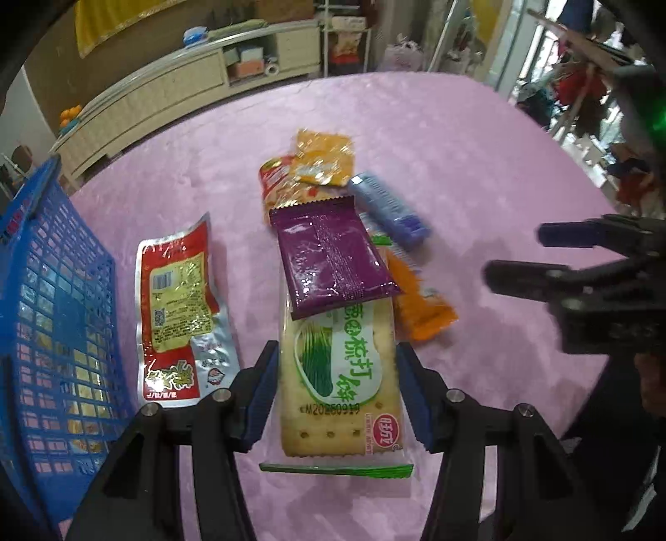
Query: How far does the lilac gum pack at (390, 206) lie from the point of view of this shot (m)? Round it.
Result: 0.19
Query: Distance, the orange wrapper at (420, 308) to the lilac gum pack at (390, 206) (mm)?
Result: 84
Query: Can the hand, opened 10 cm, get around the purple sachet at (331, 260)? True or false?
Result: true
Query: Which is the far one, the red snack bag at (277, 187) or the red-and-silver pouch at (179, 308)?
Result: red snack bag
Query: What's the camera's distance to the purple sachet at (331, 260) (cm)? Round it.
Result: 12
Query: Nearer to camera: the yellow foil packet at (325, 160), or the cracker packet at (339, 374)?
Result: cracker packet
